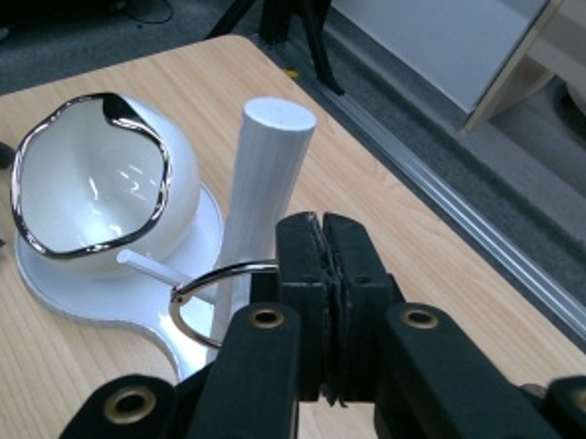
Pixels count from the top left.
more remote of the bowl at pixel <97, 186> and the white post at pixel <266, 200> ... the bowl
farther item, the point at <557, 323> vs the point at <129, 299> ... the point at <557, 323>
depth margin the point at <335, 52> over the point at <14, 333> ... 1396 millimeters
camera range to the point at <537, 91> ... 1804 millimeters
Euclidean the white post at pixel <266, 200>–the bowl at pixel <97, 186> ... 269 millimeters
